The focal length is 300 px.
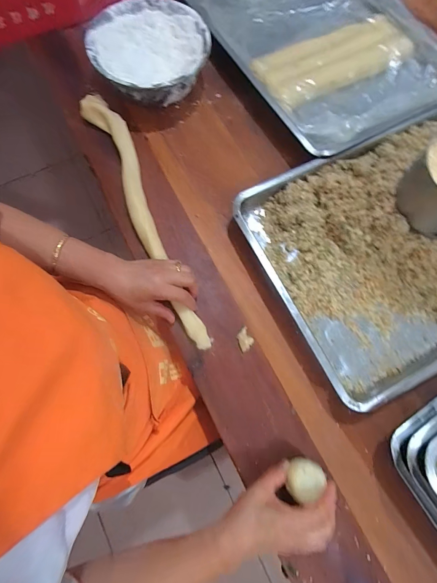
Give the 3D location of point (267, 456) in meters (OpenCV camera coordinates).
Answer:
(0.073, 0.244, 0.445)

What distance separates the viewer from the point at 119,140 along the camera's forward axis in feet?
1.902

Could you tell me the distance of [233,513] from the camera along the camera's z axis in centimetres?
37.1

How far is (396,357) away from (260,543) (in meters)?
0.332

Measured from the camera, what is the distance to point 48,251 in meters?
0.416

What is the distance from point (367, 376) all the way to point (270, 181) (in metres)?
0.358

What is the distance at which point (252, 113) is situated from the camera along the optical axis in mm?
620

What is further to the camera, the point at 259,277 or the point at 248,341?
the point at 259,277

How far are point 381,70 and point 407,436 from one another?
2.317 ft

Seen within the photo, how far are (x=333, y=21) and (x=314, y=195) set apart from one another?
19.22 inches

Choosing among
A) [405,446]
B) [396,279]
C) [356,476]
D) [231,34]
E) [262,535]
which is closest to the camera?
[262,535]

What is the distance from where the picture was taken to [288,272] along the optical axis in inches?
20.40

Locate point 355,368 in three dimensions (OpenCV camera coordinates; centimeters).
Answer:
(21.9, 12.3, 47.9)

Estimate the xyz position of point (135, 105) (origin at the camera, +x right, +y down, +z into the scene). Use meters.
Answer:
(-0.169, -0.378, 0.610)

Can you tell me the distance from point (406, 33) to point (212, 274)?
2.186ft

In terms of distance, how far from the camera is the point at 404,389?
1.434 feet

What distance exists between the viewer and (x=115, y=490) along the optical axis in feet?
1.414

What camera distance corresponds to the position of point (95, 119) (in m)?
0.585

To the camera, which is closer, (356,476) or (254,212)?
(356,476)

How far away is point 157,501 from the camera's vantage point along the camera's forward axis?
98.9 centimetres

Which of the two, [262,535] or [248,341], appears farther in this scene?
[248,341]

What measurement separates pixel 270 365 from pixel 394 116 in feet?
1.769

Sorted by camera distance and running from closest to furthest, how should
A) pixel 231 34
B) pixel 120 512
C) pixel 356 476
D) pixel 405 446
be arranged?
pixel 405 446 → pixel 356 476 → pixel 231 34 → pixel 120 512
